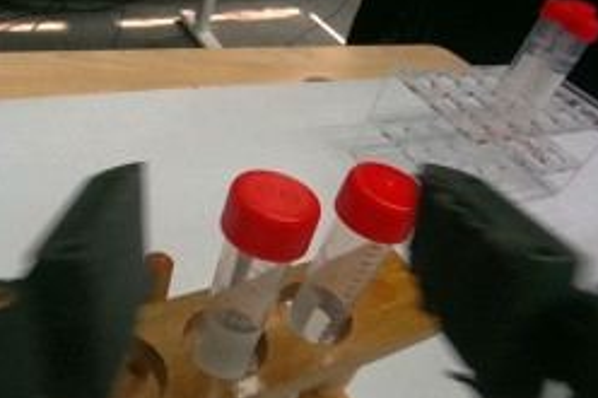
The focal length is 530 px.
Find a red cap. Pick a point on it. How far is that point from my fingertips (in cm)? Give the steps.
Where the fingertips would meet: pixel (276, 221), depth ≈ 11.4 cm
Red cap: pixel (271, 206), depth ≈ 11.0 cm
Forward = object depth − fingertip depth = 11.0 − 11.4 = -0.4 cm
Right of the fingertips ≈ -0.1 cm
Down from the fingertips ≈ -0.3 cm
Distance = √(forward² + right² + down²) = √((-0.4)² + (-0.1)² + (-0.3)²) = 0.5 cm
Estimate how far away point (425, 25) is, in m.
1.48
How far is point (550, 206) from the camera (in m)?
0.39
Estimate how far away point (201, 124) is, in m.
0.37
